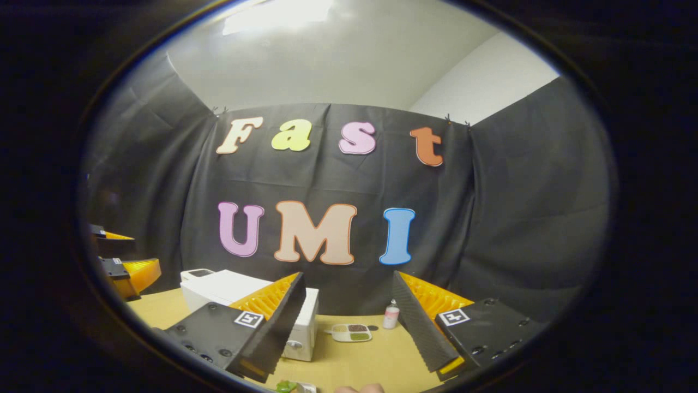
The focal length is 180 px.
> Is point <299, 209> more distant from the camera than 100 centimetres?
no
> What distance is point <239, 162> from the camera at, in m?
It's about 0.792 metres away.
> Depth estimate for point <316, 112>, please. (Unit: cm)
91.3 centimetres from the camera.
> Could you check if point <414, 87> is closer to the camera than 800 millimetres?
no
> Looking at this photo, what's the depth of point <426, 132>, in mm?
Roughly 898 millimetres from the viewpoint.
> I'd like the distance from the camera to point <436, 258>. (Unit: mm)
Its depth is about 757 millimetres.
